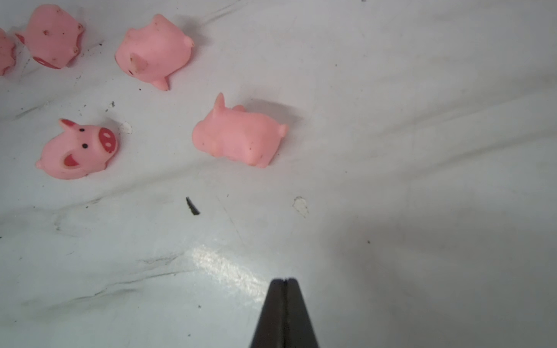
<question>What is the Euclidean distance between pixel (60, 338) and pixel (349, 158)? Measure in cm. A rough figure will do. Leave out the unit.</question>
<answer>22</answer>
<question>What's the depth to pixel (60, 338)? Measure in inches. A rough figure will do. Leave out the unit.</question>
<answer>7</answer>
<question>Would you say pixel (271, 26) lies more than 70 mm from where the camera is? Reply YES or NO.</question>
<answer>YES</answer>
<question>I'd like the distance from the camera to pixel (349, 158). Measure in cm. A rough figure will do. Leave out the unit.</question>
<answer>13</answer>
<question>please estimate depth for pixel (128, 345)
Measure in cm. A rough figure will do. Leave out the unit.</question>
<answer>17</answer>
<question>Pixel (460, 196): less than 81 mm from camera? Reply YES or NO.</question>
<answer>NO</answer>
